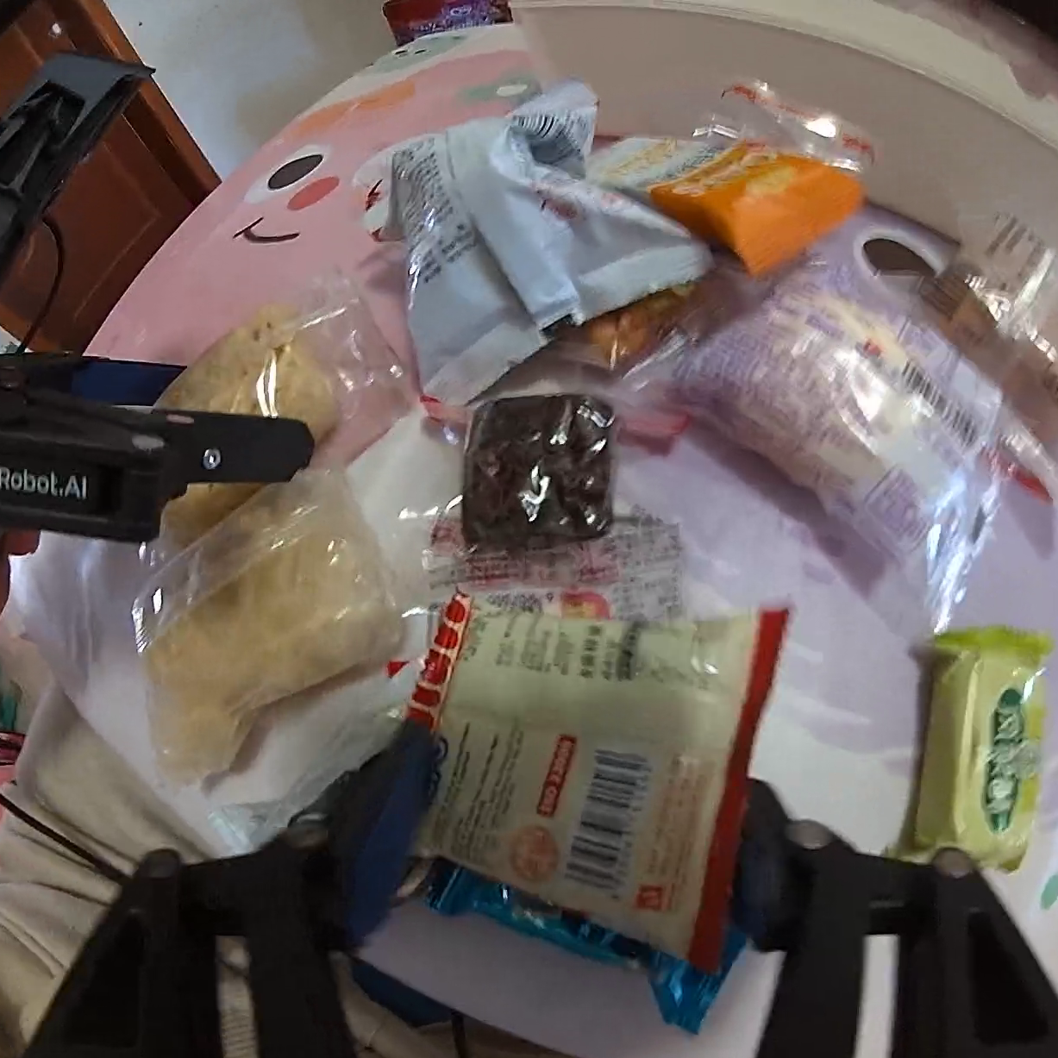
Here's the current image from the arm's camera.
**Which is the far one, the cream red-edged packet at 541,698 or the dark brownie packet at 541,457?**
The dark brownie packet

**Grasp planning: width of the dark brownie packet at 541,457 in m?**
0.038 m

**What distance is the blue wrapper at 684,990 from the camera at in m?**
0.086 m

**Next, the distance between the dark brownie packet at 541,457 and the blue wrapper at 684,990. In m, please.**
0.130 m

